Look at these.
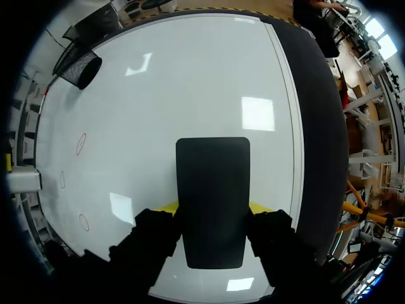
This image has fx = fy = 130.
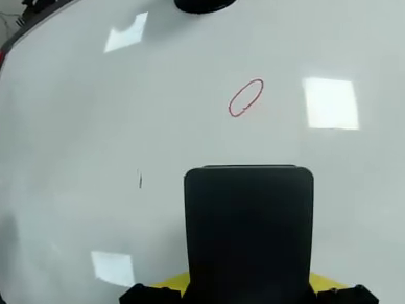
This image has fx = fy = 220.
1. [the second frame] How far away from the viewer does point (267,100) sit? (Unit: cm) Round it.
It's 20 centimeters away.
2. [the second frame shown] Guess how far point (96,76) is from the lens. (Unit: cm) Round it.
The depth is 24 centimeters.
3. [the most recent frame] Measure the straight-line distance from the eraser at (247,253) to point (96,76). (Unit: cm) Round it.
They're about 26 centimeters apart.
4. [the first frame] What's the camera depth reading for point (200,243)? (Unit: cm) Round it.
Approximately 8 centimeters.
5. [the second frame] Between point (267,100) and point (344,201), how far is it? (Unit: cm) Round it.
roughly 12 centimeters
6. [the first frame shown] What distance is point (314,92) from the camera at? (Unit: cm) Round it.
That's 15 centimeters.
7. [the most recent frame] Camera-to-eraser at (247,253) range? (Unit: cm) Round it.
About 7 centimeters from the camera.
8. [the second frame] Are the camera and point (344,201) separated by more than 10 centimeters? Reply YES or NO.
YES
